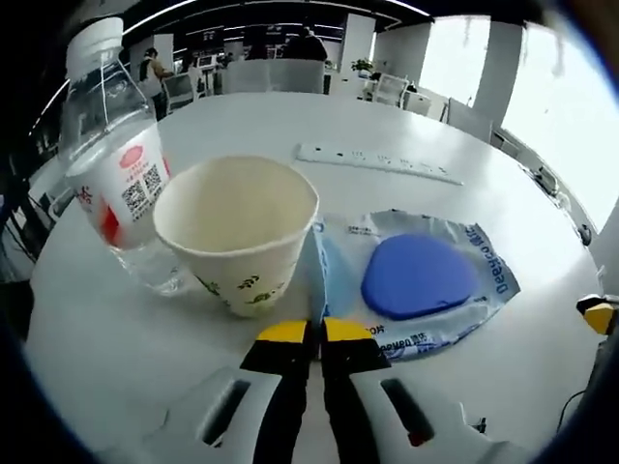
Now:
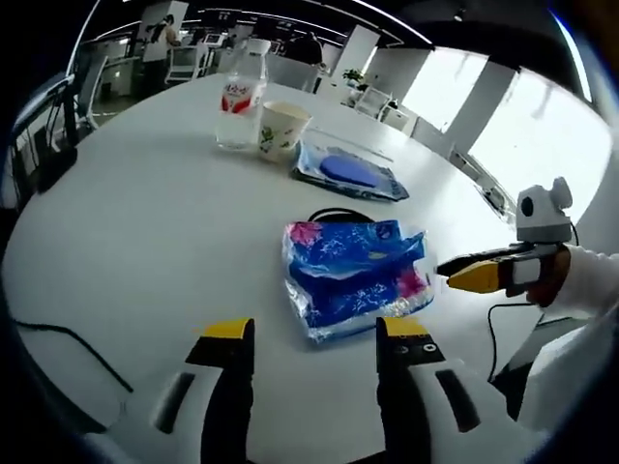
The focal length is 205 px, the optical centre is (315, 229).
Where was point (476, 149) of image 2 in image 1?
[508, 122]
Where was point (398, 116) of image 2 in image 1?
[420, 99]
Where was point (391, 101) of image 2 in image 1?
[409, 85]
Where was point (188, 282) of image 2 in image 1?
out of view
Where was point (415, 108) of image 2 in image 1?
[433, 88]
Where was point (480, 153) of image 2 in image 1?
[514, 126]
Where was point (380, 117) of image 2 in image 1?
[402, 104]
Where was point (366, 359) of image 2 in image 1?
out of view
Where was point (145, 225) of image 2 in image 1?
out of view
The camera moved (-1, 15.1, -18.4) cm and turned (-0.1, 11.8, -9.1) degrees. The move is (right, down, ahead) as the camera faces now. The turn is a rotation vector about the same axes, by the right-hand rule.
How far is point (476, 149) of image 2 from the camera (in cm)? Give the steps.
Same point in image 1: (508, 122)
Lens distortion: too large to triangulate
Estimated depth ≈ 196.8 cm
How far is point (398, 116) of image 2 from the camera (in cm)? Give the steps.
Same point in image 1: (420, 99)
Lens distortion: too large to triangulate
Estimated depth ≈ 282.2 cm
